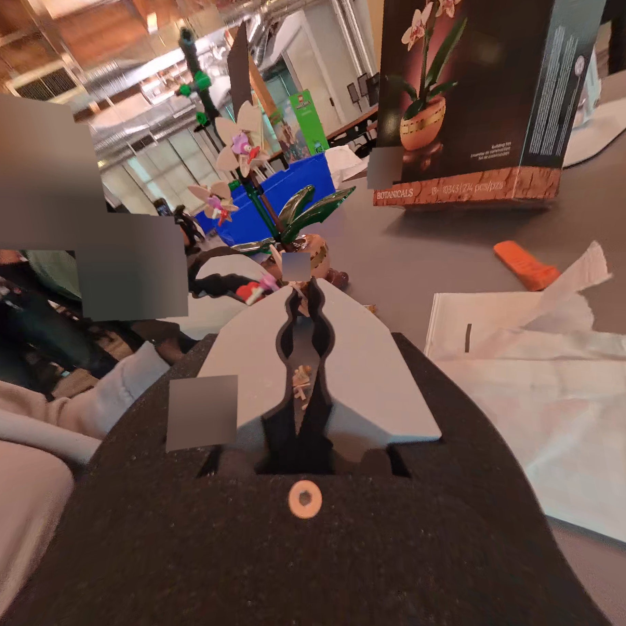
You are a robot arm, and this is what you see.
Relative to the camera, the built orchid @ 242,147 sits at a depth of 20.9 cm.
In this image, the depth of the point at 5,295 is roughly 82.2 cm.
The vector from the point at 343,429 to the built orchid @ 242,147 has a length of 21.9 cm.
Of the point at 103,430 and the point at 543,280, the camera is closer to the point at 543,280.
The distance from the camera to the point at 315,169 comes out to 62.5 cm.
The estimated depth of the point at 343,429 from the camera is 6.8 cm.
Of the point at 364,224 and the point at 383,70, the one in front from the camera's view is the point at 383,70.
